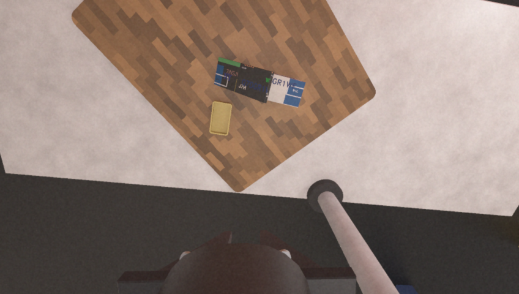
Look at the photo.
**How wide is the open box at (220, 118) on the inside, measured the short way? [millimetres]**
36

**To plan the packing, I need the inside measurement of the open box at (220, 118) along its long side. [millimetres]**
67

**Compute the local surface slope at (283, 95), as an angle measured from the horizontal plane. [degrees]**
0

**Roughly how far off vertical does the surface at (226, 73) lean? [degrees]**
48

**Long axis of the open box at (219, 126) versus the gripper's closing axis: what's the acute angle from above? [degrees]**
78

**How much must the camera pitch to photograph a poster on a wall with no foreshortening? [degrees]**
69

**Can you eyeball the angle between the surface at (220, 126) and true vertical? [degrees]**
90

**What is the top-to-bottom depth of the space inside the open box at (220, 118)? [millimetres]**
12

